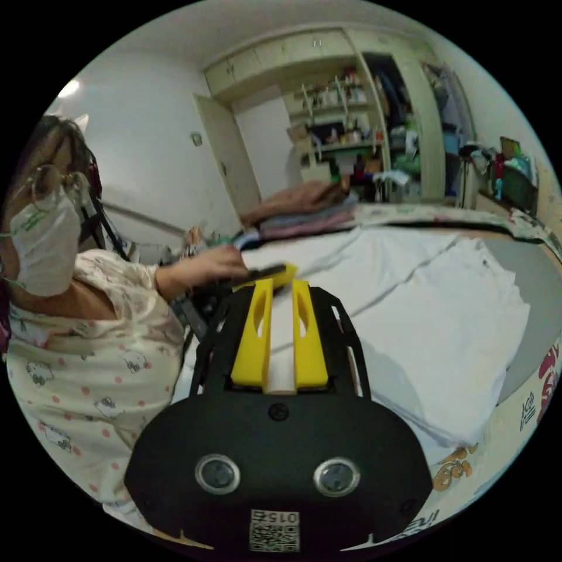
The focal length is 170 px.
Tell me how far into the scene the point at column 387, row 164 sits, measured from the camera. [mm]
2333mm

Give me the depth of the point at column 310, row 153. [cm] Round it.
267cm

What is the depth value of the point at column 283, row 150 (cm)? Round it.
319cm

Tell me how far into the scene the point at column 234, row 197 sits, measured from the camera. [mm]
3110mm

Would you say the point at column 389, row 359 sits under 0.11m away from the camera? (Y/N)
N

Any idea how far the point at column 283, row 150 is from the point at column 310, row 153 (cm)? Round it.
96cm

